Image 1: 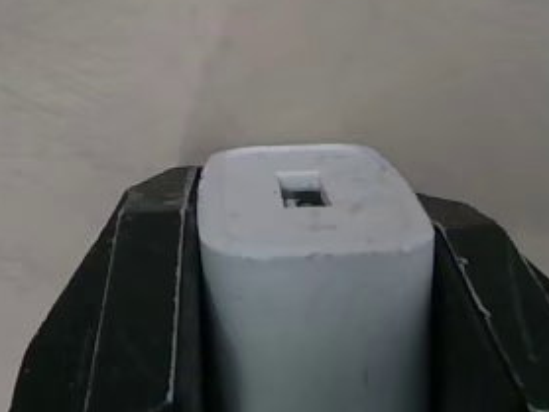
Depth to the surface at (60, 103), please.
~9.5 cm.
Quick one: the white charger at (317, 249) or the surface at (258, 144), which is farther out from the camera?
The surface at (258, 144).
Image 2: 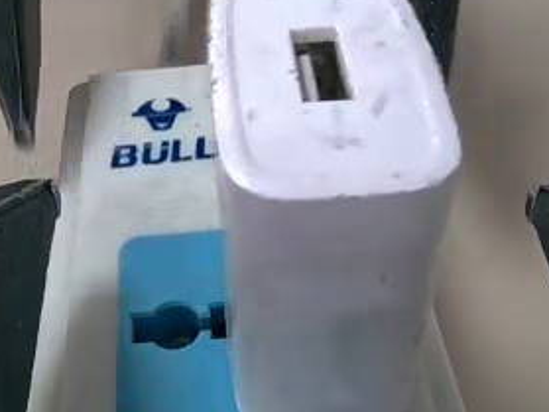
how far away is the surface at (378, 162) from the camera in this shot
~7.4 cm.
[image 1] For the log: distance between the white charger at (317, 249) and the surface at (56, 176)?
~4.3 cm.
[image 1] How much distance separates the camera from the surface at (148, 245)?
~7.5 cm.
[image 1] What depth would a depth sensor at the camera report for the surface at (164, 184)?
~8.5 cm.
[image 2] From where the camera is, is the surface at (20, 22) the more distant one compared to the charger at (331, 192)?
Yes.
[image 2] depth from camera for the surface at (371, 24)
~8.6 cm.
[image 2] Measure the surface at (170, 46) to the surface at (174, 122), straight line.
~6.8 cm.
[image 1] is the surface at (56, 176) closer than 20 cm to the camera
Yes.
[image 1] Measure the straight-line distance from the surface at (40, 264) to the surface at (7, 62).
~2.8 cm.
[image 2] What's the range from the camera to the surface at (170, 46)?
~19.9 cm.
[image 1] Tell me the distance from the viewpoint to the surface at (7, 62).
~9.2 cm.
